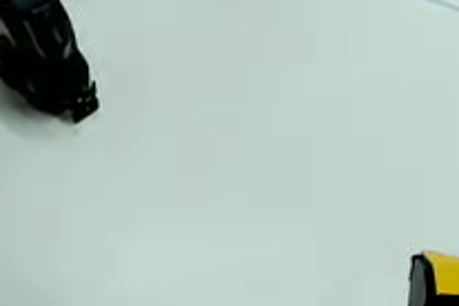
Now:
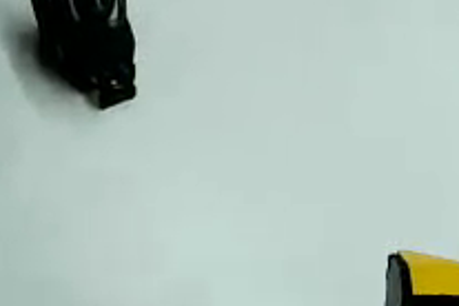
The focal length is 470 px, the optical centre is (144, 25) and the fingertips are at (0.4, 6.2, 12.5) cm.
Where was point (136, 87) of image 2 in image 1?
[98, 100]
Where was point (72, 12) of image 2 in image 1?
[38, 51]
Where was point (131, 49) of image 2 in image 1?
[87, 72]
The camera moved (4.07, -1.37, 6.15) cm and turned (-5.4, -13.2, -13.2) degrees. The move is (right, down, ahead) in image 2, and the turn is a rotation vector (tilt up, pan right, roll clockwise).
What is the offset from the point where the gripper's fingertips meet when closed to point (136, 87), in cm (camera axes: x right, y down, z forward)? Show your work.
Same point in image 1: (98, 100)
Lens distortion: small
Corrected for the turn = (98, 100) rotated by (5.4, 13.2, 13.2) degrees = (195, 55)
Shift in x = 195 - 136 = 59 px
Pixels from centre = 195 - 144 = 51 px
Depth = (focal length * move right - pixels from centre * move ahead) / shift = (470 * 4.07 - 51 * 6.15) / 59 = (1912.9 - 313.65) / 59 = 1599.25 / 59 = 27.1 cm
Right of the camera = (x - centre x) * depth / focal length = (136 - 144) * 27.1 / 470 = -0.5 cm
Down from the camera = (y - centre y) * depth / focal length = (87 - 25) * 27.1 / 470 = 3.6 cm
Offset = (right, down, depth) - fingertips = (-0.5, 3.6, 27.1) - (0.4, 6.2, 12.5) = (-0.9, -2.6, 14.6) cm
If I closed now, would that point be between the fingertips? no
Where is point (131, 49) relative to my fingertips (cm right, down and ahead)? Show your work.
Same point in image 1: (87, 72)
Lens distortion: small
Corrected for the turn = (87, 72) rotated by (5.4, 13.2, 13.2) degrees = (191, 26)
Shift in x = 191 - 131 = 60 px
Pixels from centre = 191 - 144 = 47 px
Depth = (focal length * move right - pixels from centre * move ahead) / shift = (470 * 4.07 - 47 * 6.15) / 60 = (1912.9 - 289.05) / 60 = 1623.85 / 60 = 27.1 cm
Right of the camera = (x - centre x) * depth / focal length = (131 - 144) * 27.1 / 470 = -0.7 cm
Down from the camera = (y - centre y) * depth / focal length = (49 - 25) * 27.1 / 470 = 1.4 cm
Offset = (right, down, depth) - fingertips = (-0.7, 1.4, 27.1) - (0.4, 6.2, 12.5) = (-1.1, -4.8, 14.6) cm
If I closed now, would that point be between the fingertips? no
